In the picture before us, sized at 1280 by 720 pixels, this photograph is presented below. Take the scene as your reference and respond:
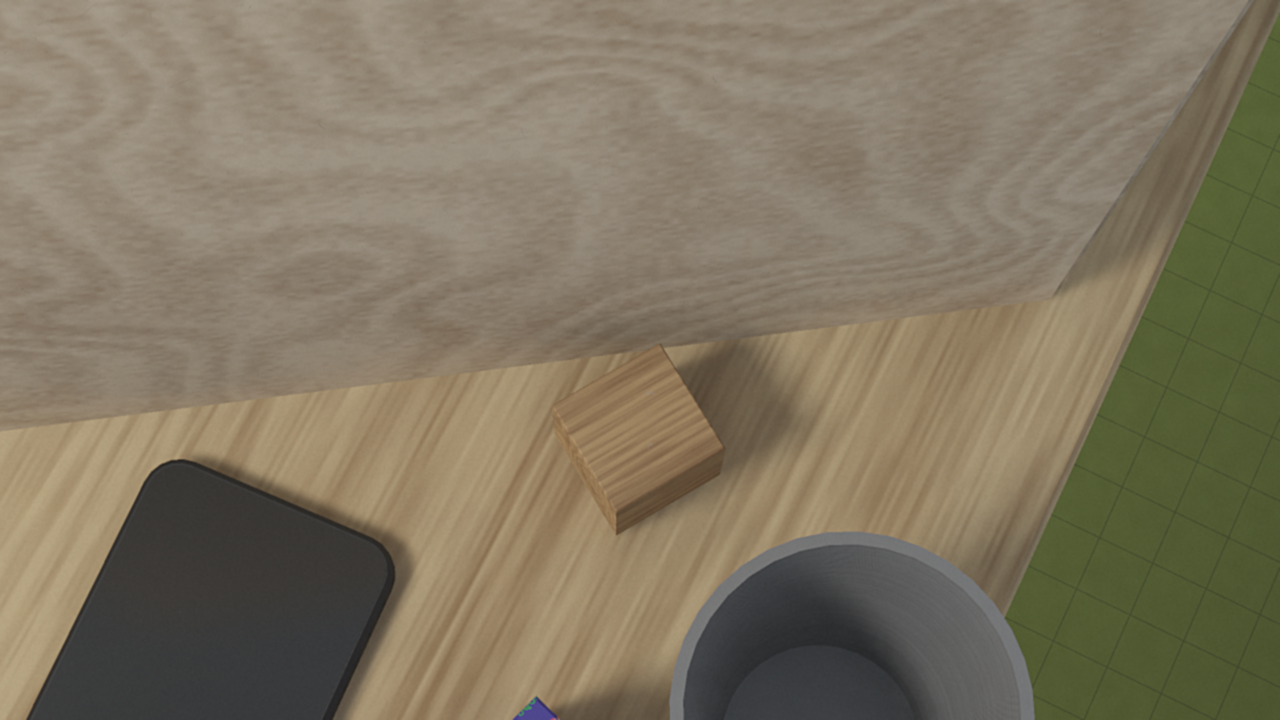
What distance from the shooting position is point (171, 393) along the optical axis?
57.6cm

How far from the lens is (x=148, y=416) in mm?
591

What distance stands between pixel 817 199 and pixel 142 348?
169mm

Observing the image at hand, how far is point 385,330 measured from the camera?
0.546 m

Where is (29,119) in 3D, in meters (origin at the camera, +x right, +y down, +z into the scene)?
(-0.109, -0.043, 0.391)

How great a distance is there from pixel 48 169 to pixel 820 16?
5.82 inches

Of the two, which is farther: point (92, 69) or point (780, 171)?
point (780, 171)

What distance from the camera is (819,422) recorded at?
592mm

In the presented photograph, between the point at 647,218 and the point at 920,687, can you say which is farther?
the point at 920,687

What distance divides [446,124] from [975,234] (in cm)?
16.5

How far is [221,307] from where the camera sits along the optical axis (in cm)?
51.1

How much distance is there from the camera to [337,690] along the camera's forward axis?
1.852 feet

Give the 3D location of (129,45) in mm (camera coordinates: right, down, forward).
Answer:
(-85, -52, 367)

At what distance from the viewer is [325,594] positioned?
1.871ft

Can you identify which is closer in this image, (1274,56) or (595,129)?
(595,129)

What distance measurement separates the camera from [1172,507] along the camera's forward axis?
1.303 m

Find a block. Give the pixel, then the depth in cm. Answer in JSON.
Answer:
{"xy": [638, 439], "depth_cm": 55.7}

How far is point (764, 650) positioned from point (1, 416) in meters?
0.208
